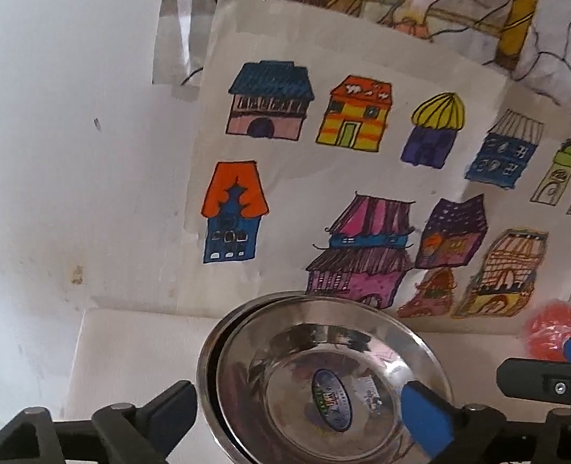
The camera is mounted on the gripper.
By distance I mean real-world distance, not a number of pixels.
The Euclidean distance from the spot at (52, 440) to the spot at (518, 127) measures 30.5 centimeters.
The camera is separated from the spot at (54, 150) by 22.6 centimeters.
The estimated depth of the spot at (395, 440) from the camera is 22.4 centimeters.
The spot at (405, 83) lies at roughly 22.5 centimeters from the camera.
Looking through the camera, the spot at (310, 321) is about 28.7 centimeters away.
The spot at (518, 127) is more remote from the camera than the spot at (557, 368) by 10.5 centimeters.
The camera sees the spot at (52, 440) at a depth of 6.8 centimeters.
The estimated distance from the spot at (557, 368) to the spot at (310, 321) is 18.1 centimeters.
